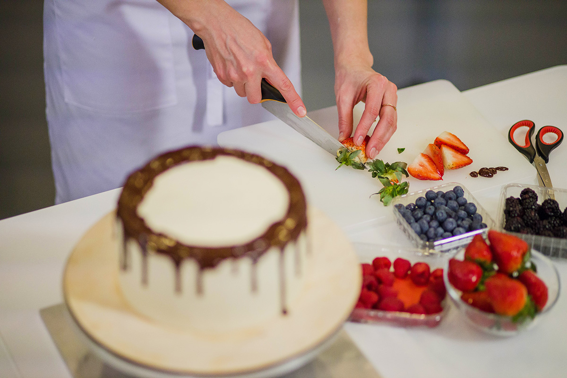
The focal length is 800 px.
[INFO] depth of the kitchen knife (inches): 48
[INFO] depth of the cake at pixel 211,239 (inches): 30
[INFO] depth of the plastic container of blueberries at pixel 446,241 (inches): 40
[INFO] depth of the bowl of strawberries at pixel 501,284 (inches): 35
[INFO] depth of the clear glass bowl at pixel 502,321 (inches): 35
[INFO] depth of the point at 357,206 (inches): 45
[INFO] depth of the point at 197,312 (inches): 31
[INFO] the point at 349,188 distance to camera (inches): 46
